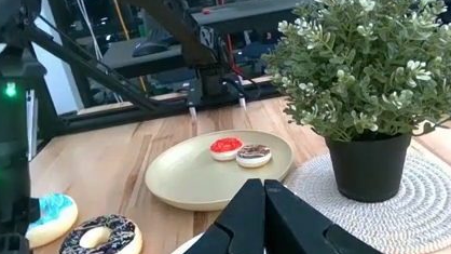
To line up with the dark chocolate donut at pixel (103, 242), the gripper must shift left.
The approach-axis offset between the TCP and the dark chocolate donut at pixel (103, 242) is 0.191 metres.
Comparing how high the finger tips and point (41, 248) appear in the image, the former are higher.
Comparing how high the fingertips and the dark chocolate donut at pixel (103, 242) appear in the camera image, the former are higher.
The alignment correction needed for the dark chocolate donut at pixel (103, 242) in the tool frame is 0.139 metres left and 0.169 metres down.
